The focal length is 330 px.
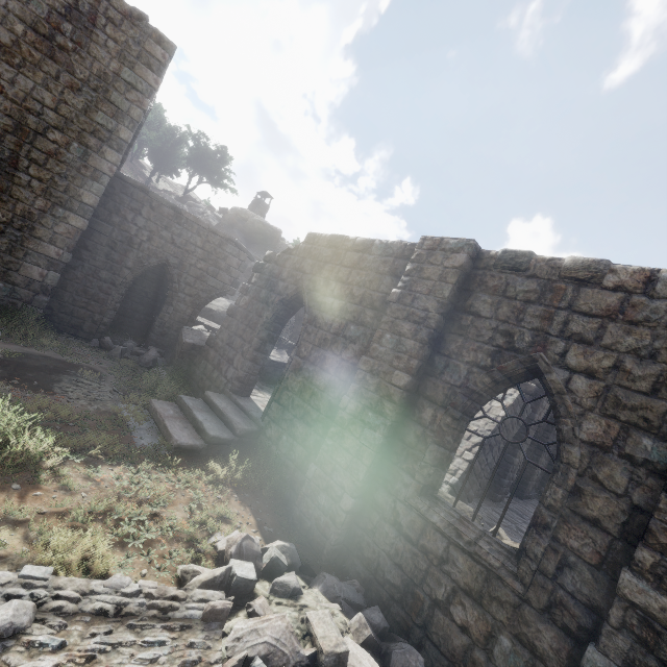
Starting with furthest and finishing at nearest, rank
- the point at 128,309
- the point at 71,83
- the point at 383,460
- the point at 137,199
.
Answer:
1. the point at 128,309
2. the point at 137,199
3. the point at 71,83
4. the point at 383,460

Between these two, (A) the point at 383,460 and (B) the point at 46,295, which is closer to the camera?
(A) the point at 383,460

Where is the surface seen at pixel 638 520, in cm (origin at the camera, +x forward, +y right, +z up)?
(424, 387, -238)

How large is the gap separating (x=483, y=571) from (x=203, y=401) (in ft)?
27.3

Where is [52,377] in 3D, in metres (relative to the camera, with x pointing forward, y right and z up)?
(8.66, -7.30, -1.15)

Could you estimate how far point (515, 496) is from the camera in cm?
1700

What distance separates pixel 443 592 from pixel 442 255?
6.05 m

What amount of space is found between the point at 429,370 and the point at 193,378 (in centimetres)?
954

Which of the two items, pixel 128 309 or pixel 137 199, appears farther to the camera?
pixel 128 309

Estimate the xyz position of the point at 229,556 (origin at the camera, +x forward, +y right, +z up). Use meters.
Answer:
(5.01, -1.56, -3.34)

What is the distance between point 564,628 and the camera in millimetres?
4344

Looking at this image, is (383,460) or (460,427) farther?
(383,460)

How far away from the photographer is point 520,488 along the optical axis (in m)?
17.0

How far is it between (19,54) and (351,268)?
1128 centimetres

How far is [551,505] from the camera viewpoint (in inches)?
191

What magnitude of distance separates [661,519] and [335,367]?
6.04 meters

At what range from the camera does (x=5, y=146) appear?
32.1ft

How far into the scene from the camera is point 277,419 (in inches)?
359

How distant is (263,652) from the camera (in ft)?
12.0

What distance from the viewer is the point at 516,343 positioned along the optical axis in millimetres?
5859

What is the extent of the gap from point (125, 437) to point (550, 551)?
832cm

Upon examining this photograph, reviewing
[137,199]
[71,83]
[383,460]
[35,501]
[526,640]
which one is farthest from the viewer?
[137,199]

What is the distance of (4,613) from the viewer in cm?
276
